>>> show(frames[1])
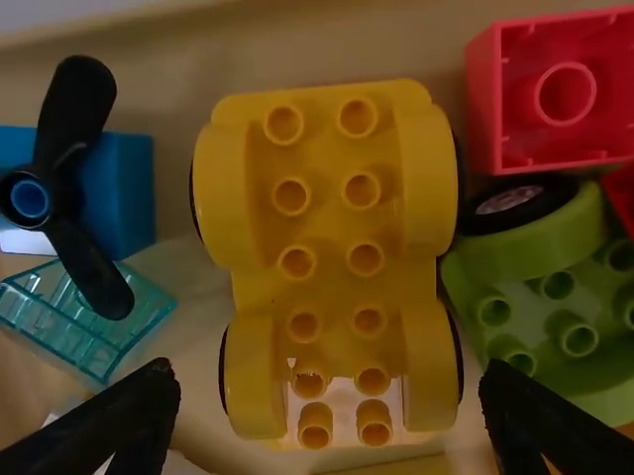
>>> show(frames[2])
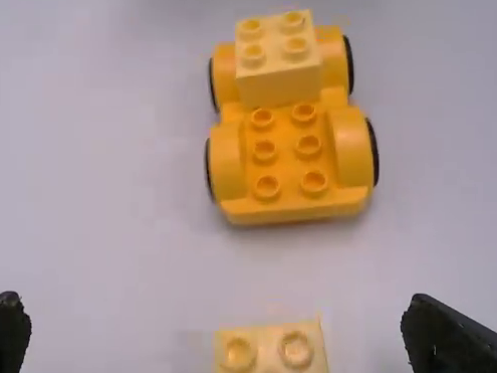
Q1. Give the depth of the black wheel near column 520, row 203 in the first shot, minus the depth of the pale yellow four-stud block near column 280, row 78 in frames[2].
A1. -5.7 centimetres

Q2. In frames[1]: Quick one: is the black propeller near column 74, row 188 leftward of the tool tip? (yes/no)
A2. Yes

